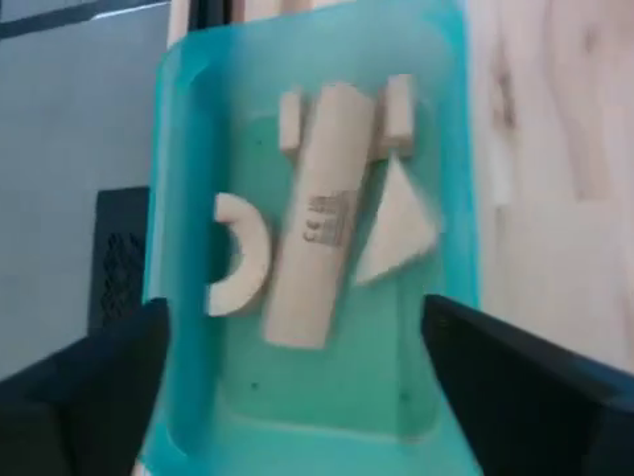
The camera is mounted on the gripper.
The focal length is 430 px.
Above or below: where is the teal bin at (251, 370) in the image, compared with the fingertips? below
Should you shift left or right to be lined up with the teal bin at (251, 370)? left
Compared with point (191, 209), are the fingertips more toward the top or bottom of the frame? bottom
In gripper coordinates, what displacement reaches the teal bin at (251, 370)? 1.2 cm left, 8.0 cm down, 8.6 cm forward
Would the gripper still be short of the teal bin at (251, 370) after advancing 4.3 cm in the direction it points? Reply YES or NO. YES
